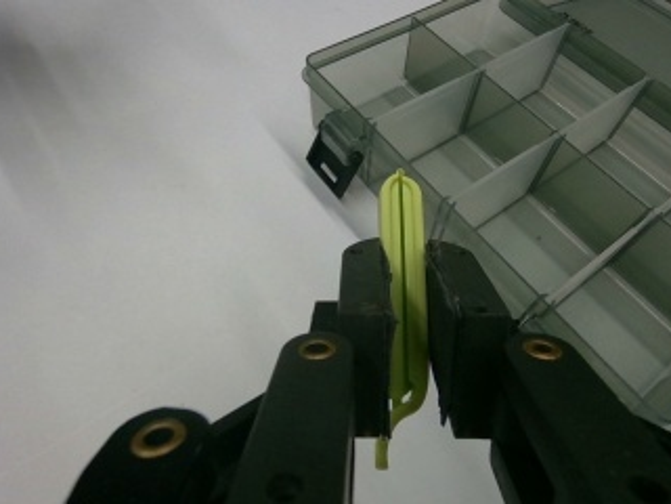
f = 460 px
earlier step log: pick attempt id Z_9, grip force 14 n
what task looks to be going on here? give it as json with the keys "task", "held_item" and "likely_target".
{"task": "putting a small item into or taking it out of a divided box", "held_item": "thin yellow-green plastic piece", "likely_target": "clear compartment box"}
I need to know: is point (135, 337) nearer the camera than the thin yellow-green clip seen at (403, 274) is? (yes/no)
No.
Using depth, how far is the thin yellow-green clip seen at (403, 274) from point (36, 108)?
25cm.
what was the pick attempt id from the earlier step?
the pick attempt id was Z_9.
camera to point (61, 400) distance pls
17cm.
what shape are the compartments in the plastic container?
they're rectangular.
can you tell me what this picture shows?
a black two-fingered gripper is holding a thin yellow-green plastic piece beside a clear, divided plastic box on a white surface.
